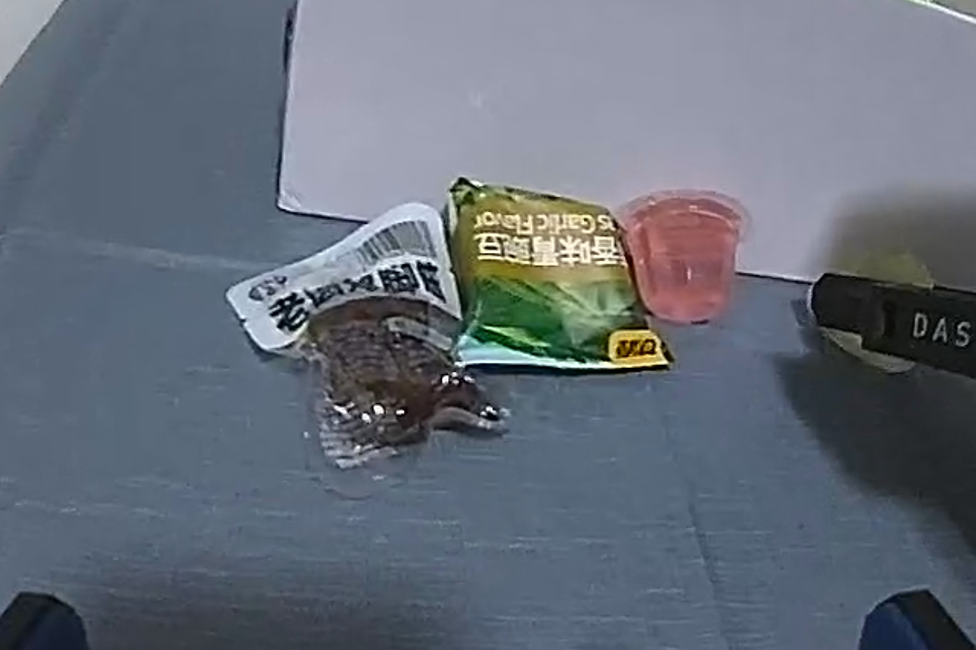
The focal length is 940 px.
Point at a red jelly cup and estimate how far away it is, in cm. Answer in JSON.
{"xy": [679, 240], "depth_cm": 30.4}
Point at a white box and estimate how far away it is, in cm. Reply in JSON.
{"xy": [476, 32], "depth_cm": 27.0}
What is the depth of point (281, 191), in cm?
30.7
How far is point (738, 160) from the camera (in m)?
0.305
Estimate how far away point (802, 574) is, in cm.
24.1
